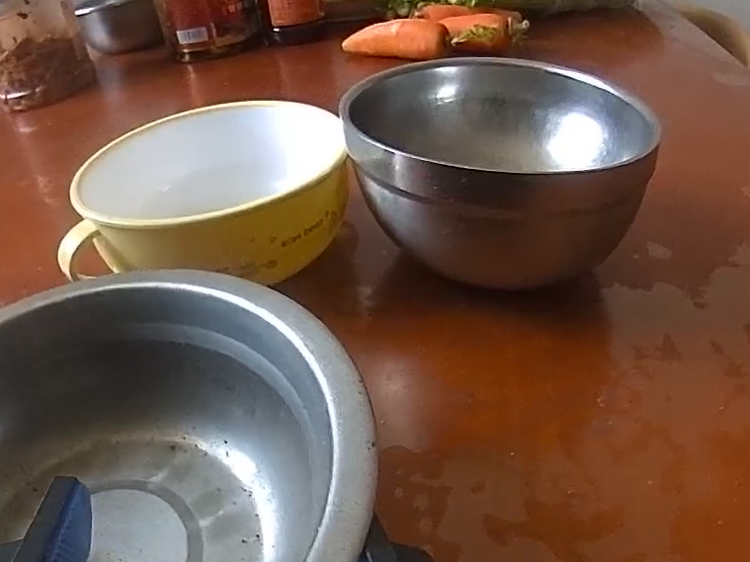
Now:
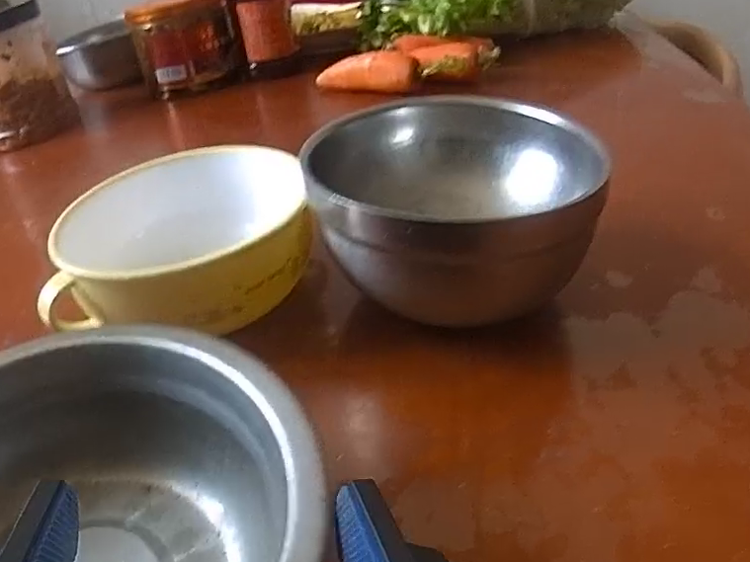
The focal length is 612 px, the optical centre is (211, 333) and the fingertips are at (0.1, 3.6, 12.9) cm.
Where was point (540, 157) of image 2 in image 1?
[585, 120]
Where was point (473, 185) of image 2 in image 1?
[517, 144]
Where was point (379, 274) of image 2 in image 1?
[422, 228]
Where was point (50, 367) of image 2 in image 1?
[70, 318]
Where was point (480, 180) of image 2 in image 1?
[524, 140]
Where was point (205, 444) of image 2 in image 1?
[237, 398]
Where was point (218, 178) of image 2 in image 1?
[250, 131]
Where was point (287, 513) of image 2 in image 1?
[329, 471]
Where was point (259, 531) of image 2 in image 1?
[296, 491]
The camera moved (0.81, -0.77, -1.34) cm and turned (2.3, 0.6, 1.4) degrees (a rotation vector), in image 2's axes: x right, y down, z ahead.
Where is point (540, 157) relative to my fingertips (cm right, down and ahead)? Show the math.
In image 1: (585, 120)
Lens distortion: too large to triangulate
Estimated depth ≈ 21.5 cm
Right of the camera ≈ 13.3 cm
Down from the camera ≈ -7.1 cm
Offset = (right, down, depth) - fingertips = (13.3, -7.1, 21.5) - (0.1, 3.6, 12.9) = (13.2, -10.7, 8.6) cm
If I closed now, would that point be between the fingertips? no
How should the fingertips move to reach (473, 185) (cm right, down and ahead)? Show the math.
In image 1: (517, 144)
Lens distortion: too large to triangulate
Estimated depth ≈ 23.3 cm
Right of the camera ≈ 10.9 cm
Down from the camera ≈ -6.2 cm
Offset = (right, down, depth) - fingertips = (10.9, -6.2, 23.3) - (0.1, 3.6, 12.9) = (10.8, -9.8, 10.4) cm
If I closed now, would that point be between the fingertips? no
